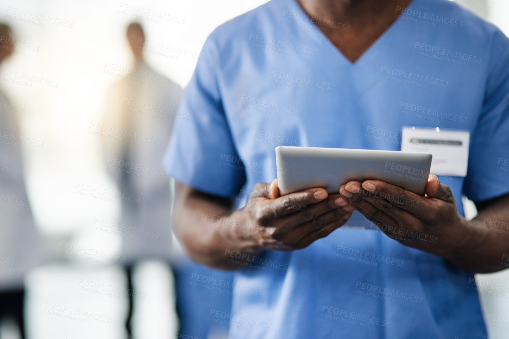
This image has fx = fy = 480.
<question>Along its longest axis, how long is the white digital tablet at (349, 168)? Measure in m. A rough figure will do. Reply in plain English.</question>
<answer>I make the white digital tablet at (349, 168) about 0.20 m.</answer>
